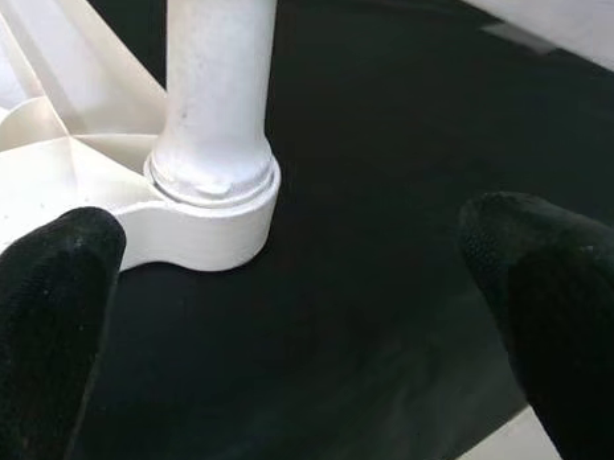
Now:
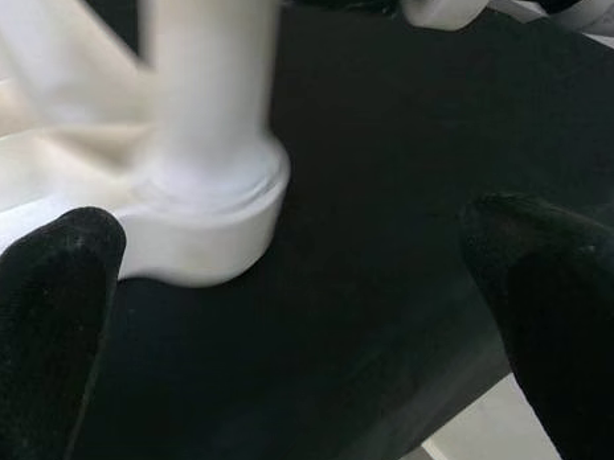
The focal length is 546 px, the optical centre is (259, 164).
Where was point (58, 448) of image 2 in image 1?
on the gripper
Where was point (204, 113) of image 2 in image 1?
[209, 119]
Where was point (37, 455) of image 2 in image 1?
on the gripper
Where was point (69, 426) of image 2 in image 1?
on the gripper
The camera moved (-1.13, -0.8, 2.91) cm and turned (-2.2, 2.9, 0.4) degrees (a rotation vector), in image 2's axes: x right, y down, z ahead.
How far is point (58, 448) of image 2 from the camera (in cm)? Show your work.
Same point in image 1: it moves with the camera, so can't triangulate
Depth by eye ≈ 7.1 cm
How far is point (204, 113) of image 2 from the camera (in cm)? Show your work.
Same point in image 1: (209, 119)
Lens distortion: small
Corrected for the turn = (209, 119) rotated by (2.2, -2.9, -0.4) degrees = (180, 98)
Shift in x = 180 - 204 = -24 px
Pixels from centre = 180 - 259 = -79 px
Depth = (focal length * move right - pixels from centre * move ahead) / shift = (546 * (-1.13) - (-79) * 2.91) / (-24) = (-616.98 - (-229.89)) / (-24) = -387.09 / (-24) = 16.1 cm
